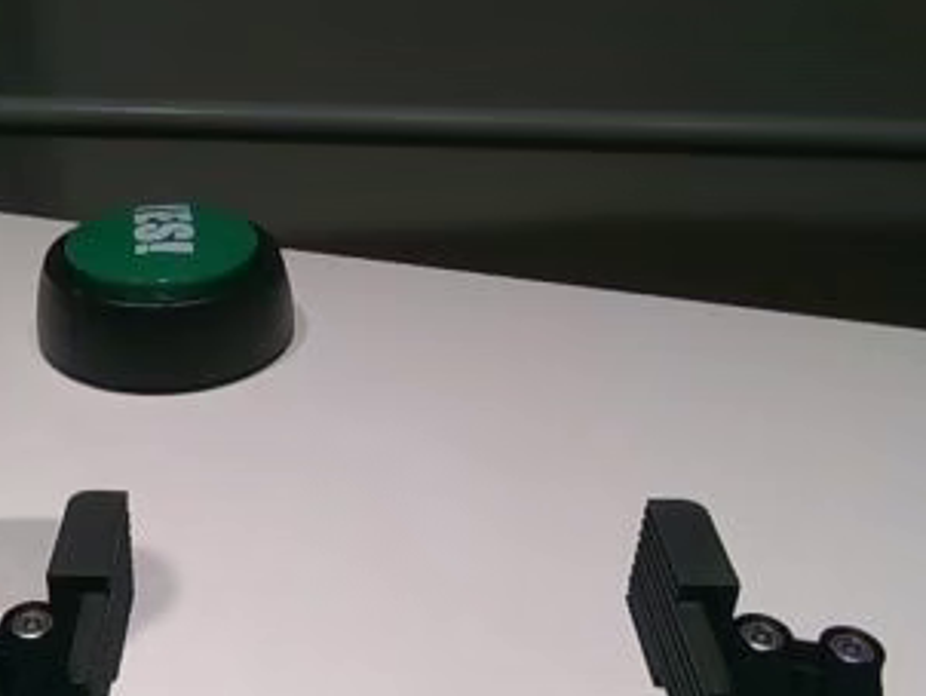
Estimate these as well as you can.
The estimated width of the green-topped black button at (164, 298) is 80 mm.
